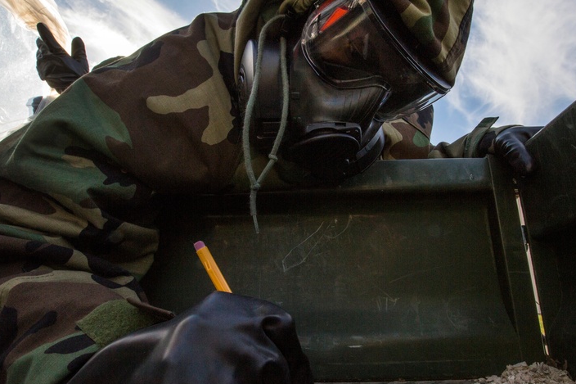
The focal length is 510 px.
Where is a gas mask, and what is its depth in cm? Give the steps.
Location: (336, 86)
Edges: (254, 143), (408, 33)
Size in pixels = √((408 − 254)² + (143 − 33)²) = 189 px
True size ≈ 19.3 cm
Depth = focal length × true size ÷ size in pixels = 510 × 19.3 ÷ 189 = 52.1 cm
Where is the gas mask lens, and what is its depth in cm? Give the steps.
Location: (366, 56)
Edges: (312, 13), (429, 103)
Size in pixels = √((429 − 312)² + (103 − 13)²) = 148 px
True size ≈ 14.8 cm
Depth = focal length × true size ÷ size in pixels = 510 × 14.8 ÷ 148 = 51.0 cm
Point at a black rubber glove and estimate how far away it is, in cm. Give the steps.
Location: (59, 60)
Edges: (37, 26), (75, 80)
Size in pixels = √((75 − 37)² + (80 − 26)²) = 66 px
True size ≈ 13.0 cm
Depth = focal length × true size ÷ size in pixels = 510 × 13.0 ÷ 66 = 100.5 cm
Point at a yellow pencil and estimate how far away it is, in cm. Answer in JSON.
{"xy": [227, 289], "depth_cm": 40.6}
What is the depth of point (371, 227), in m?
0.622
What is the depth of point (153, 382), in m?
0.305
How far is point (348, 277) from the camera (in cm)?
60.4
